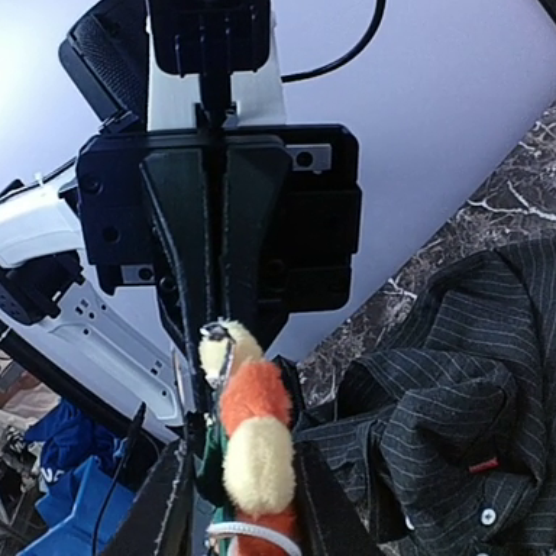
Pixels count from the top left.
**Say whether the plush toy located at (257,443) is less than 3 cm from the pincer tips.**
Yes.

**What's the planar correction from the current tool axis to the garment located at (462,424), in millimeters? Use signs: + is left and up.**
[-145, -165]

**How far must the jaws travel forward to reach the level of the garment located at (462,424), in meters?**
0.135

